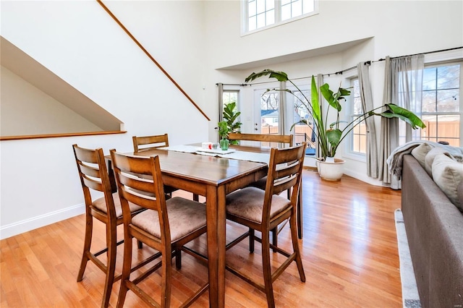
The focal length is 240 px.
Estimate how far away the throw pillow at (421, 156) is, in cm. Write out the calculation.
Opposite edges: (411, 151), (425, 167)
Real size ~ 18.2 cm
Size in pixels = sqrt((425 - 411)**2 + (167 - 151)**2) = 21 px
Depth = focal length * real size / size in pixels = 240 * 18.2 / 21 = 208.0 cm
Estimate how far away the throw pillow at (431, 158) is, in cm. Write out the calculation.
Opposite edges: (425, 170), (447, 151)
Real size ~ 21.9 cm
Size in pixels = sqrt((447 - 425)**2 + (170 - 151)**2) = 29 px
Depth = focal length * real size / size in pixels = 240 * 21.9 / 29 = 181.2 cm
